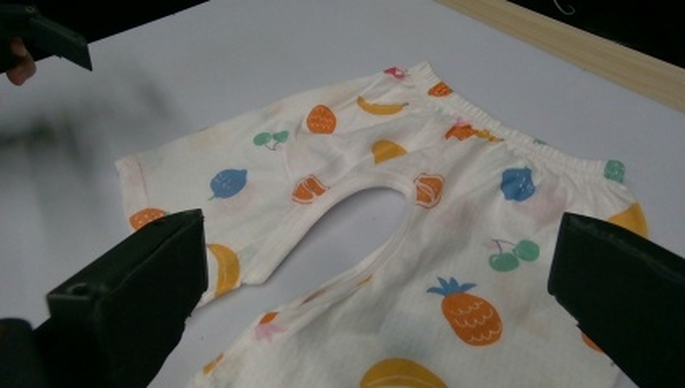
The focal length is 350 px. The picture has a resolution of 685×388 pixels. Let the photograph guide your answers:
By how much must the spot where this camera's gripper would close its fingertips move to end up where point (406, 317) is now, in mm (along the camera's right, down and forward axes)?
(26, 58, 77)

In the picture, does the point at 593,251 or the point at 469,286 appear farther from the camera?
the point at 469,286

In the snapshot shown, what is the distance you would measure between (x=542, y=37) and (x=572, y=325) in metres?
0.33

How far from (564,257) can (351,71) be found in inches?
11.37

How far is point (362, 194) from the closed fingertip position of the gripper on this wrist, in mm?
134

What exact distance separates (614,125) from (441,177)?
15.0 cm

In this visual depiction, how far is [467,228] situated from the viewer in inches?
8.54

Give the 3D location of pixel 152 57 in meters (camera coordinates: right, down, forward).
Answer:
(-0.210, -0.154, 0.388)

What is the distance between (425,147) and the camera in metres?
0.25

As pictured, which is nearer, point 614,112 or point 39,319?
point 39,319

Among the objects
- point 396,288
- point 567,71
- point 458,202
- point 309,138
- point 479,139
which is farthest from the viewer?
point 567,71

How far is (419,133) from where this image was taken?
26.4 cm

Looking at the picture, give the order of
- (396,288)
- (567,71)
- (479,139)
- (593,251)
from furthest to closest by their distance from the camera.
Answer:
(567,71) > (479,139) > (396,288) > (593,251)

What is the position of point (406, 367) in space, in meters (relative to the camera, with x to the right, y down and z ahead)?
(0.033, 0.087, 0.176)

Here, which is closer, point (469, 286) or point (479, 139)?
point (469, 286)

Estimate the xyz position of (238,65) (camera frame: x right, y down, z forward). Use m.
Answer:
(-0.107, -0.135, 0.363)

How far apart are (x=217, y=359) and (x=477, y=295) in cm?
14.5

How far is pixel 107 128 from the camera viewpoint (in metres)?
0.32

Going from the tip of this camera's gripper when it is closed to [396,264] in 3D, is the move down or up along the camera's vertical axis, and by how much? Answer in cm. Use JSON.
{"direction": "down", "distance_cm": 3.1}

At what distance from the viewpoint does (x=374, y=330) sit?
186 millimetres

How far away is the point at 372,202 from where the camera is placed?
24.1cm

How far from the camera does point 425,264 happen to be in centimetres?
20.5

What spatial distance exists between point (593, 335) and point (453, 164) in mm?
169

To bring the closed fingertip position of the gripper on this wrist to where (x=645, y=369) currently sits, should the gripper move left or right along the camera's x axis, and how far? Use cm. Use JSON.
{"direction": "right", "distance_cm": 4.9}

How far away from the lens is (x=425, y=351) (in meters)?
0.18

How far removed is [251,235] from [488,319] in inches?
5.91

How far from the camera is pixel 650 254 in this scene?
0.221ft
